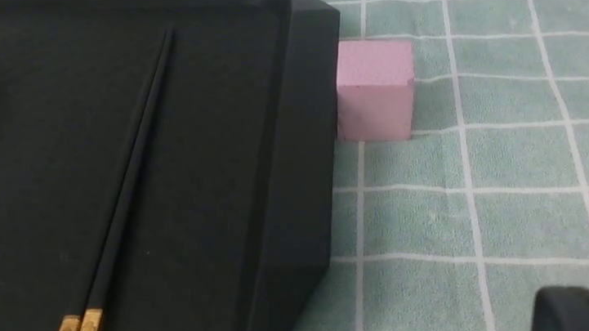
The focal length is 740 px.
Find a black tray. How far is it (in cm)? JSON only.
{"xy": [2, 315], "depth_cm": 29.5}
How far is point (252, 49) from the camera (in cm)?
41.2
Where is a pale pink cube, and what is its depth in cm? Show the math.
Position in the image: (374, 89)
Endpoints: (375, 40), (375, 141)
Size in the image = 141 - 40 = 101 px
Actual size ~ 4.8 cm
Depth = focal length * actual size / size in the image = 740 * 4.8 / 101 = 35.2 cm
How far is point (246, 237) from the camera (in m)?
0.312
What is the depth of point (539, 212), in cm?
31.0
